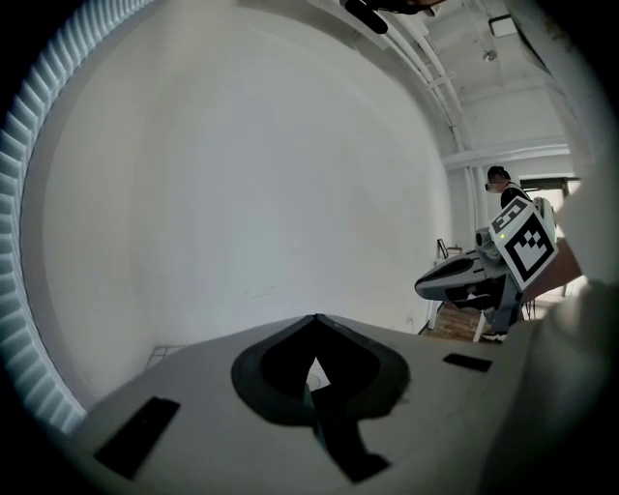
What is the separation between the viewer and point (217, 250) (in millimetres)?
348

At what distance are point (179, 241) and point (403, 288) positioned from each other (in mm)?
1100

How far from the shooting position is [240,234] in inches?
14.82

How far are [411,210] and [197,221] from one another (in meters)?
1.098

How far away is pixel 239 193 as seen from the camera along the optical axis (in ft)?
1.206

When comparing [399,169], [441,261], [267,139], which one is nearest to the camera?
[267,139]

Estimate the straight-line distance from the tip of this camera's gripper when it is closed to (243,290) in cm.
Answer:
34.8

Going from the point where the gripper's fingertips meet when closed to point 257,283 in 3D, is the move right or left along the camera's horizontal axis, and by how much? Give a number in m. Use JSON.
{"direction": "left", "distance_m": 0.164}

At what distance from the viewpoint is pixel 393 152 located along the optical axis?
733mm

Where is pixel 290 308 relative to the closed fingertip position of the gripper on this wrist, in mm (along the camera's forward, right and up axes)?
(346, -76, -153)

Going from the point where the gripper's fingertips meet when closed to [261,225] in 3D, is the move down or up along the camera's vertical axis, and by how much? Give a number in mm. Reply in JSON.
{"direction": "up", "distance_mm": 113}

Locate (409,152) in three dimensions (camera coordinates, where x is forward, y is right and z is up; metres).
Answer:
(0.855, 0.731, 0.702)

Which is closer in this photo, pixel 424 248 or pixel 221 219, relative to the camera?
pixel 221 219

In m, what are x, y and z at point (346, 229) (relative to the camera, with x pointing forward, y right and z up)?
(0.560, 0.139, 0.066)

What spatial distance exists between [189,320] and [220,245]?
23.4 cm

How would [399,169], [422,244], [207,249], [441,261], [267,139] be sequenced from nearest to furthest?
1. [207,249]
2. [267,139]
3. [399,169]
4. [422,244]
5. [441,261]

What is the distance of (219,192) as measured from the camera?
341mm

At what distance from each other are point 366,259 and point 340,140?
1.733 ft

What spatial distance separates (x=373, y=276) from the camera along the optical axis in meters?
0.657

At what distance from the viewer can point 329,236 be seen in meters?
0.521

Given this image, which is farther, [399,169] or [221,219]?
[399,169]

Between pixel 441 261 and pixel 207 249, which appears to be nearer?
pixel 207 249

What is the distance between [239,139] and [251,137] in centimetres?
3.9

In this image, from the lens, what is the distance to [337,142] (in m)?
0.523

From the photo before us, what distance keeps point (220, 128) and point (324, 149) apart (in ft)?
1.198

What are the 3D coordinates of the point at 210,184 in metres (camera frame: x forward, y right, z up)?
(0.327, -0.269, 0.166)

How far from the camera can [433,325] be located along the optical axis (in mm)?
1102
